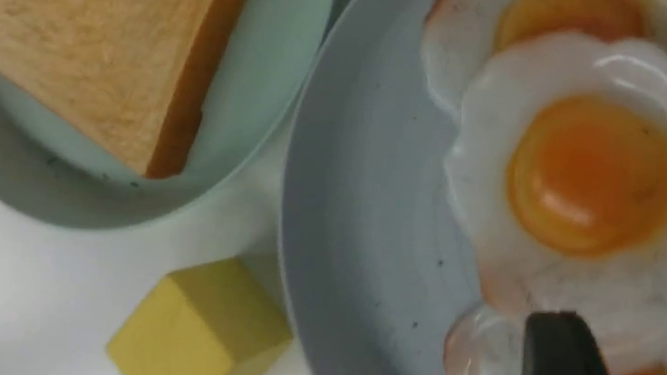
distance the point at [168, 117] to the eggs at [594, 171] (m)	0.136
